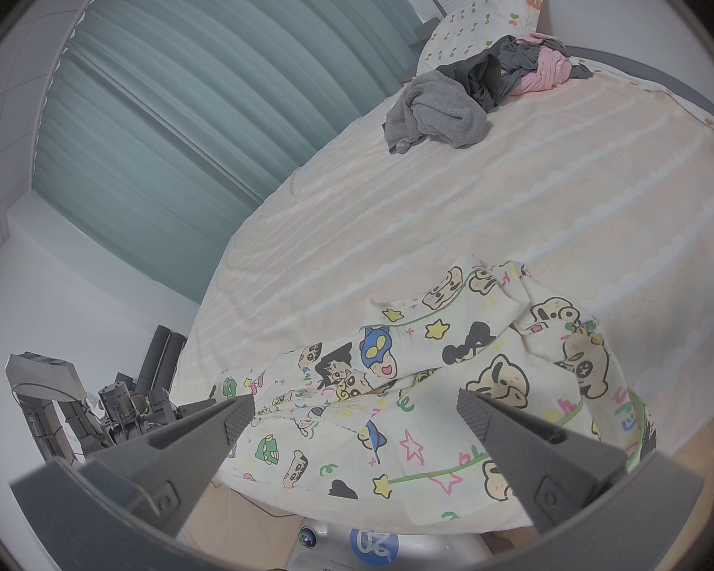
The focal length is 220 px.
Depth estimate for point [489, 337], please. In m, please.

Approximately 0.139 metres

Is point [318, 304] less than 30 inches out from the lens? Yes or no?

Yes

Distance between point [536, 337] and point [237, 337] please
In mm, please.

Approximately 588 millimetres

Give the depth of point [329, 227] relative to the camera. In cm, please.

Approximately 47.5 centimetres

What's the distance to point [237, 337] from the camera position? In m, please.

Approximately 0.503 metres

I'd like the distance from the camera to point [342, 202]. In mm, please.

Approximately 504 millimetres

